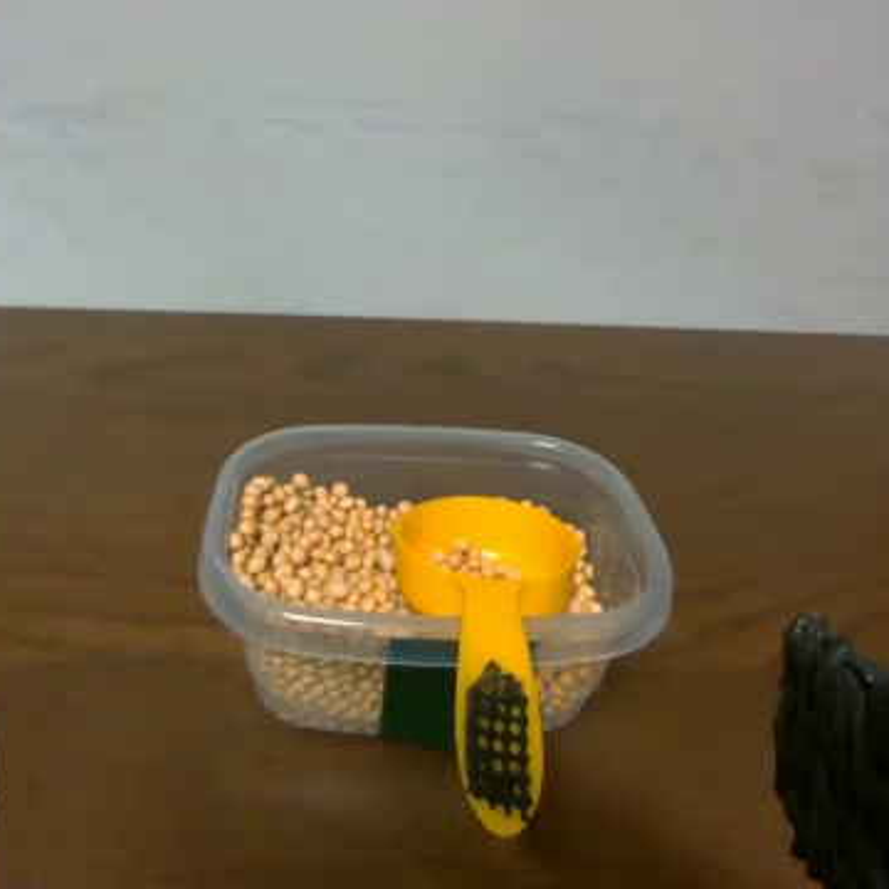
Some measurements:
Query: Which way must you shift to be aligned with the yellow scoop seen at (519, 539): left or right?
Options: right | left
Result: right
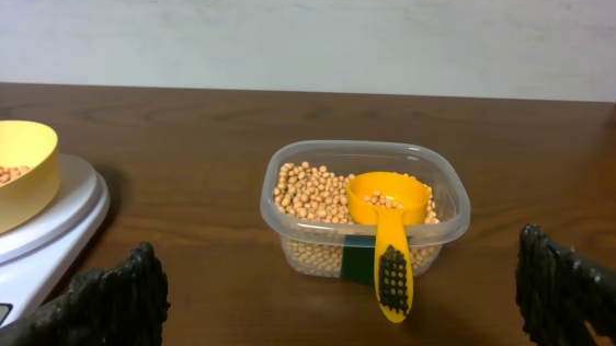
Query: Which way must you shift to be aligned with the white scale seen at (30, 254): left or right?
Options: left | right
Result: left
